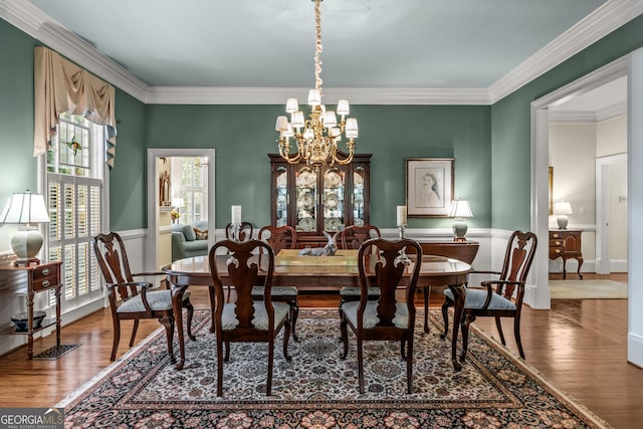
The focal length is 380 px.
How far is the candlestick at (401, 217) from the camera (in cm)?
319.7
